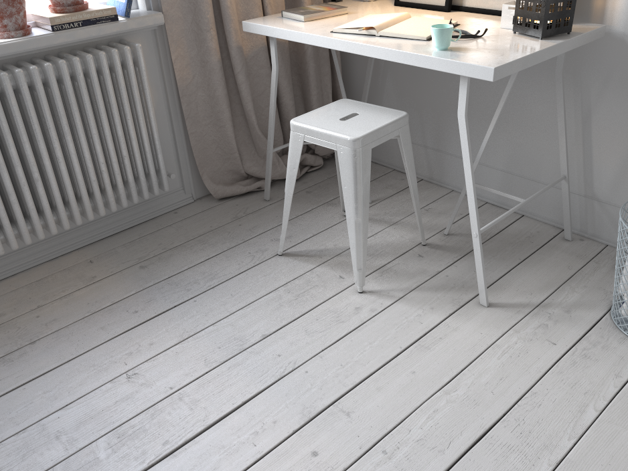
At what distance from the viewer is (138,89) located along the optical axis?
2279mm

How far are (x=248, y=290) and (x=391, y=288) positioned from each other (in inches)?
19.6

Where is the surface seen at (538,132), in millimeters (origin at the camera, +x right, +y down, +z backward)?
(856, -394, -2256)

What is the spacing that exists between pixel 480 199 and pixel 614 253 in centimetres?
60

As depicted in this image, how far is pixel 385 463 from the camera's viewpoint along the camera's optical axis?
1.43 m

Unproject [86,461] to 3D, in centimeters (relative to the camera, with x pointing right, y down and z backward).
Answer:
(-57, 56, -148)

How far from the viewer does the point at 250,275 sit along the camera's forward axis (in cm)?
216

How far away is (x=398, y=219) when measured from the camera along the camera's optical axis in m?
2.46

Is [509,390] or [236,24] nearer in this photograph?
[509,390]

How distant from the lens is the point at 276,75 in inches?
89.7

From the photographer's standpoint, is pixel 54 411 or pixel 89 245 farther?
pixel 89 245

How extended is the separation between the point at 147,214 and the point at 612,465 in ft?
6.40

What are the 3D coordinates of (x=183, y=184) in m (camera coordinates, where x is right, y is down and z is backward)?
(-0.58, -0.23, -2.65)

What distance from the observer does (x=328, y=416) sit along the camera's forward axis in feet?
5.13

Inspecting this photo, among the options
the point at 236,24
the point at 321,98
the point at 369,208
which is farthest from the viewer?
the point at 321,98

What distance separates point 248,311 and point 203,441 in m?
0.53

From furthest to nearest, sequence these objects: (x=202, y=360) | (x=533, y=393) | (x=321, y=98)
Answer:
(x=321, y=98)
(x=202, y=360)
(x=533, y=393)

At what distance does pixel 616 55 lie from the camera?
1.95m

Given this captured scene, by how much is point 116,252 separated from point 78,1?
92 centimetres

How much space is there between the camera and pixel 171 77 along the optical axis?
242 cm

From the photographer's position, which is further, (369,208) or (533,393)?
(369,208)

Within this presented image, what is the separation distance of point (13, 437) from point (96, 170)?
1.06m

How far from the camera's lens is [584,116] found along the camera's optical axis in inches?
82.8
